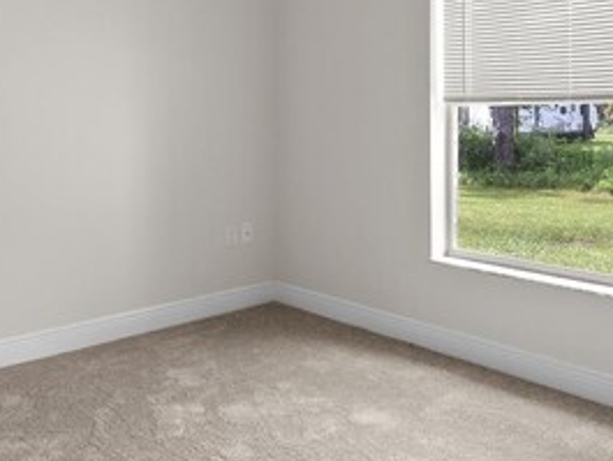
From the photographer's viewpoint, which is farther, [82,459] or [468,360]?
[468,360]

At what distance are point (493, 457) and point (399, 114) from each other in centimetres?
187

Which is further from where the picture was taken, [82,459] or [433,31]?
[433,31]

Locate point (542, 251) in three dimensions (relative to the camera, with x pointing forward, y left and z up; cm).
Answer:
(580, -184, -14)

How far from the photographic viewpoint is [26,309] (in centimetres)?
378

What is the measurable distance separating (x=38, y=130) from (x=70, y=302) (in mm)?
920

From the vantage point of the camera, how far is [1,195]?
3.61 m

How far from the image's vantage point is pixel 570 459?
9.00ft

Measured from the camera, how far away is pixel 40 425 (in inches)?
120

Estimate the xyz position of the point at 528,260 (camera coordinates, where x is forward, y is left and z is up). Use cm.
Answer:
(357, -106, -13)

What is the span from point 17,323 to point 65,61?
1.35 m

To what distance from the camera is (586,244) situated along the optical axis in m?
5.66

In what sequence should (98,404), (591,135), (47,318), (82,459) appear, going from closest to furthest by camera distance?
(82,459), (98,404), (47,318), (591,135)

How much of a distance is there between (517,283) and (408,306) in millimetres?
722

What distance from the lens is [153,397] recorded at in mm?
3320

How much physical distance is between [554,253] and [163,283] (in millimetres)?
3029

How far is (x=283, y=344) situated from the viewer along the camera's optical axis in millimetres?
4041

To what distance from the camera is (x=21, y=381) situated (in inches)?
138

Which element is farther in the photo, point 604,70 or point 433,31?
point 433,31

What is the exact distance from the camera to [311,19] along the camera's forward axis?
4.37 metres

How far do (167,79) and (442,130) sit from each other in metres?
1.60

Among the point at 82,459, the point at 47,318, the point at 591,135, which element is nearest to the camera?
the point at 82,459

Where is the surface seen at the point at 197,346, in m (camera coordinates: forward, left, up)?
(4.00, 0.58, -0.60)
